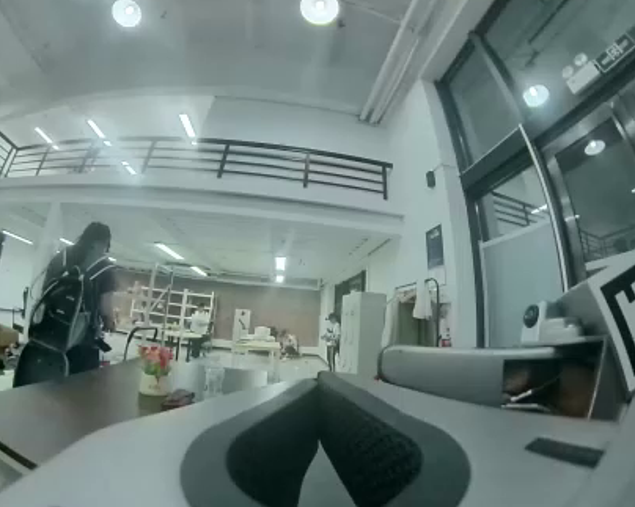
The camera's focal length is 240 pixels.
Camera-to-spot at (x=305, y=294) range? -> 6.12 meters
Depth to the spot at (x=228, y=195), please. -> 3.03 meters
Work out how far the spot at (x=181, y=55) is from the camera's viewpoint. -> 3.16 meters
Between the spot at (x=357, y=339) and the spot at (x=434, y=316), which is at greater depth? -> The spot at (x=357, y=339)
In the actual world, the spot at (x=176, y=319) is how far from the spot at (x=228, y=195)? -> 4.29 meters
